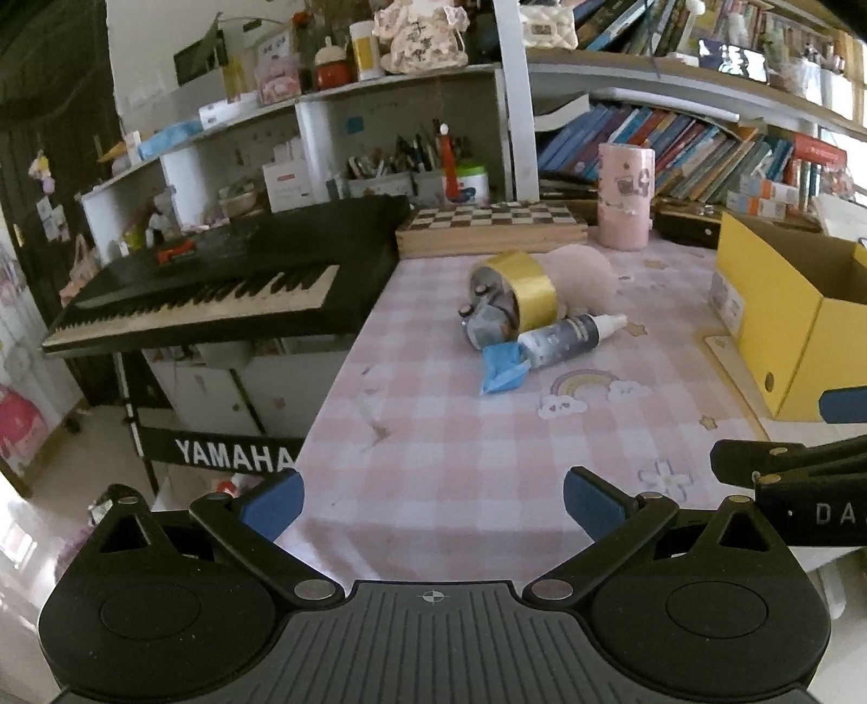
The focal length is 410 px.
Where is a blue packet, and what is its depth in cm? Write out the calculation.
Location: (502, 369)
Opposite edges: (483, 371), (529, 363)
Apparent size = sqrt((529 - 483)**2 + (371 - 363)**2) = 47 px
True size ~ 3.8 cm
Distance from the camera = focal length * true size / apparent size = 410 * 3.8 / 47 = 33.1 cm
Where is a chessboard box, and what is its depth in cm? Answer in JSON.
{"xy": [491, 225], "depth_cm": 56.1}
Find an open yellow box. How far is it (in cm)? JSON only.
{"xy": [781, 320], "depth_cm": 24.4}
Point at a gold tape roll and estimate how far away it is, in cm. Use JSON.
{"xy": [523, 287], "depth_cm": 33.8}
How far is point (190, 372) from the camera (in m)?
1.089
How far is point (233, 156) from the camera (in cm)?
91.4
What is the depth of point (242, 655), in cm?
4.1
